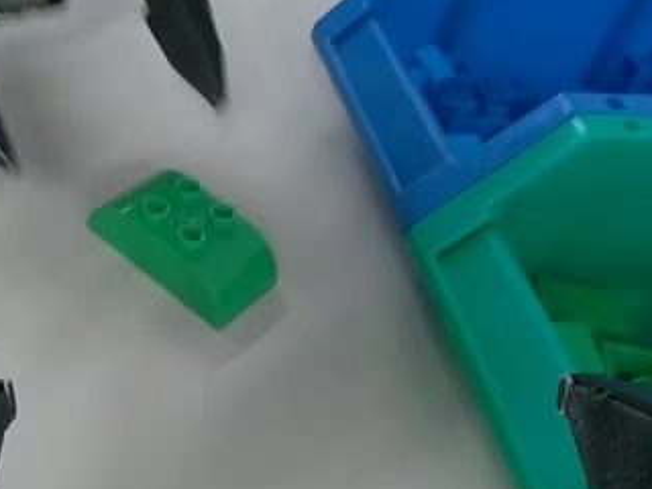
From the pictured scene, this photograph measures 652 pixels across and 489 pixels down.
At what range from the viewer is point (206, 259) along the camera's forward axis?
0.26m

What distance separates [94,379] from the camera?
24.5cm

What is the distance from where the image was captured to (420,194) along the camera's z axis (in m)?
0.28

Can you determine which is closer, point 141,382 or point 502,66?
point 141,382

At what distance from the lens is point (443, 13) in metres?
0.35

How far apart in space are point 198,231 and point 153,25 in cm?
11.0

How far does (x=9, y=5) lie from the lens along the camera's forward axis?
0.986ft

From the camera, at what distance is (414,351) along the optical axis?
281mm

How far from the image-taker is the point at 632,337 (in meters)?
0.29

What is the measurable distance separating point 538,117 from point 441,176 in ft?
0.13

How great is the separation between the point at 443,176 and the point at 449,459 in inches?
3.67

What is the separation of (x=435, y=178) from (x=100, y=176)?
0.12 m

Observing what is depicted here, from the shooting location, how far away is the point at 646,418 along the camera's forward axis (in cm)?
8.6

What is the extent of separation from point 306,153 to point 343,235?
0.160ft

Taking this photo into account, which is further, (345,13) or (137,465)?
(345,13)

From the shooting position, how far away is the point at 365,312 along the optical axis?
0.948 ft

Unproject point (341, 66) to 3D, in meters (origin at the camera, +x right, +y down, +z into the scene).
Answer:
(0.005, -0.070, 0.333)

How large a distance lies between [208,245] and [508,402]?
0.347 feet

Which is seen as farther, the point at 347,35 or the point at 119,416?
the point at 347,35

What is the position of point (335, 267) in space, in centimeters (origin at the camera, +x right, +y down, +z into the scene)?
(0.3, 0.9, 30.2)

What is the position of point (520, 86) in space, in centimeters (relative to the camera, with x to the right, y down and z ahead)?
(8.7, -7.0, 38.1)
